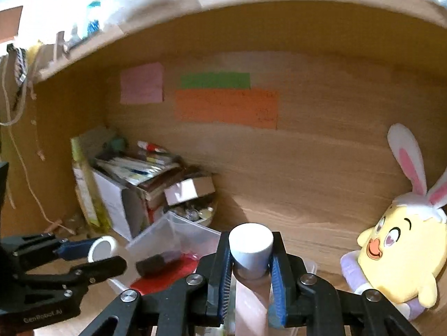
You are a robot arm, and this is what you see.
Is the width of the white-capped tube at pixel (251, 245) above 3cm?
No
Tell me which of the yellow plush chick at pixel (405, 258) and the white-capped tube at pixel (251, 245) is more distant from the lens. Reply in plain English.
The more distant is the yellow plush chick.
